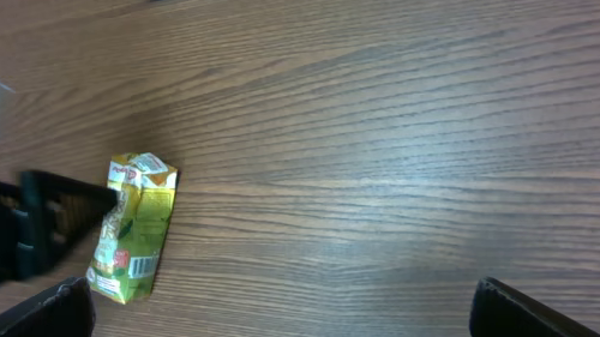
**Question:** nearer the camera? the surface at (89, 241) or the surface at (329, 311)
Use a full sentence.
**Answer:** Of the surface at (89, 241) and the surface at (329, 311), the lower depth value goes to the surface at (329, 311).

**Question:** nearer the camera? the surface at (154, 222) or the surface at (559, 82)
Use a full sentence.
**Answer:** Of the surface at (154, 222) and the surface at (559, 82), the lower depth value goes to the surface at (559, 82).

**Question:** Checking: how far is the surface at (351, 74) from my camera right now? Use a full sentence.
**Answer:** The surface at (351, 74) is at a depth of 35.4 centimetres.

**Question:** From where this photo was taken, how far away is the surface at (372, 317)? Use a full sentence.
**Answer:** The surface at (372, 317) sits 32.6 centimetres from the camera.

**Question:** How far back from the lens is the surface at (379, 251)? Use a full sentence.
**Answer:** In this image, the depth of the surface at (379, 251) is roughly 33.0 centimetres.

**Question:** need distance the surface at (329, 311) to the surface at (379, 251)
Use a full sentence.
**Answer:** The surface at (379, 251) lies at a distance from the surface at (329, 311) of about 6.7 centimetres.

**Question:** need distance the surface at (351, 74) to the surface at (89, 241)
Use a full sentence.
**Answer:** The surface at (351, 74) and the surface at (89, 241) are 32.6 centimetres apart.

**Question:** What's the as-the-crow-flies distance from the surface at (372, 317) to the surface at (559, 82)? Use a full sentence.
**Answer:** The distance from the surface at (372, 317) to the surface at (559, 82) is 23.7 centimetres.

